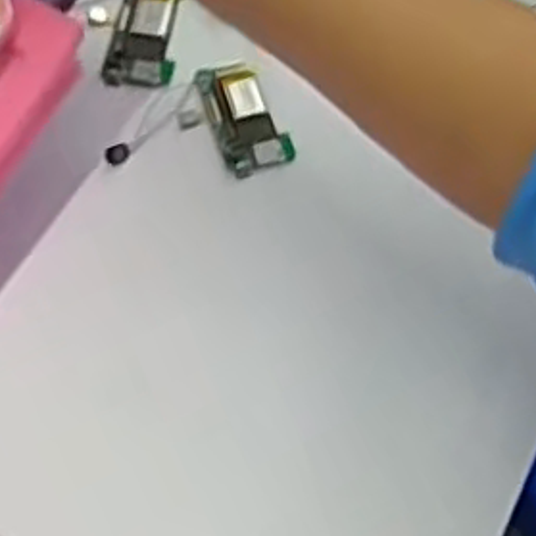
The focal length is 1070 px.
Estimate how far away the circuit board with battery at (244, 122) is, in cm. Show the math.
Edge pixels: (222, 67), (265, 171)
Real span ≈ 6.2 cm
Span in the image = sqrt((265 - 222)^2 + (171 - 67)^2) = 113 px
Depth = focal length * real span / span in the image = 1070 * 6.2 / 113 = 58.7 cm
